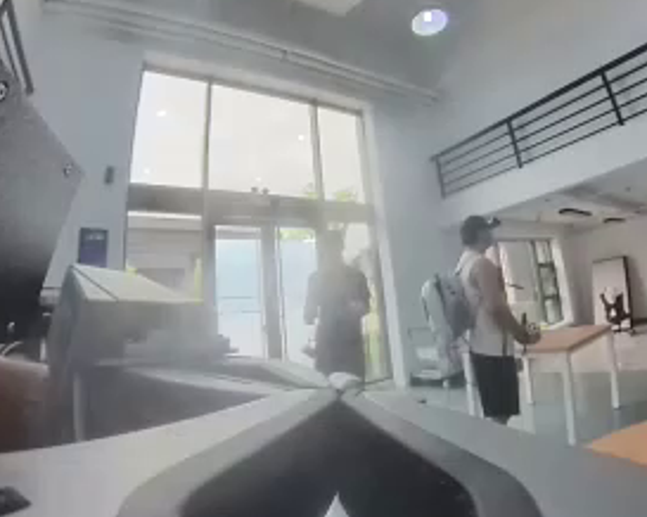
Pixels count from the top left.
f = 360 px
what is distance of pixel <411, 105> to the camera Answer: about 661.3 centimetres
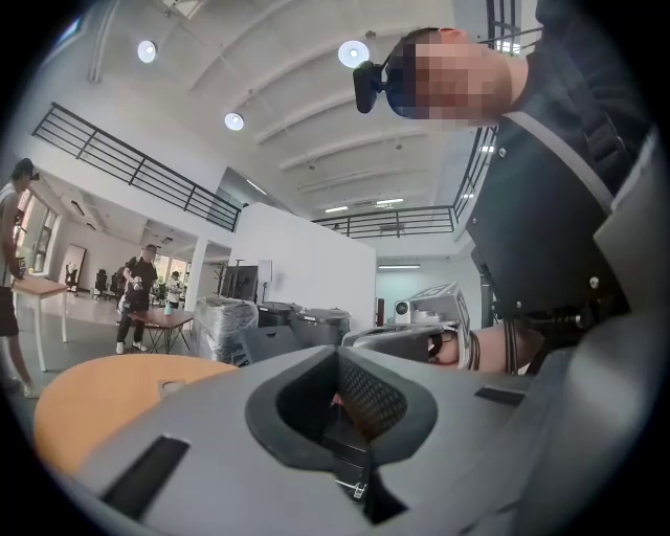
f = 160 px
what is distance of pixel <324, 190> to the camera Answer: about 737.2 centimetres
